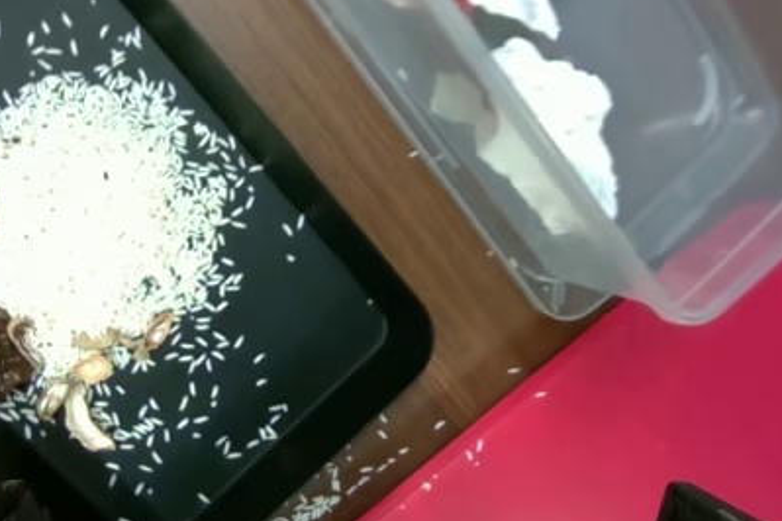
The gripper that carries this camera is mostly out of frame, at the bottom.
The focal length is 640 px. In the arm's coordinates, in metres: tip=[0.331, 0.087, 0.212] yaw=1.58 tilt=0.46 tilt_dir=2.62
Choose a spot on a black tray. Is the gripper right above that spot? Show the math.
Black tray: pixel (326, 312)
Spot straight below the gripper: (239, 331)
Error right in the picture ≈ 0.043 m
Error up in the picture ≈ 0.009 m
Picture right, in the arm's axes = (cos(yaw), sin(yaw)) = (cos(1.58), sin(1.58)) = (-0.009, 1.000)
Picture up, in the arm's axes = (-sin(yaw), cos(yaw)) = (-1.000, -0.009)
Move = error right * picture right + error up * picture up = 0.043 * (-0.009, 1.000) + 0.009 * (-1.000, -0.009) = (-0.009, 0.043) m
New position = tip + move = (0.331, 0.087) + (-0.009, 0.043) = (0.322, 0.130) m
Length of the move = sqrt((-0.009)^2 + 0.043^2) = 0.044 m
Lined up (within 0.02 m)? 0.044 >= 0.02, so no
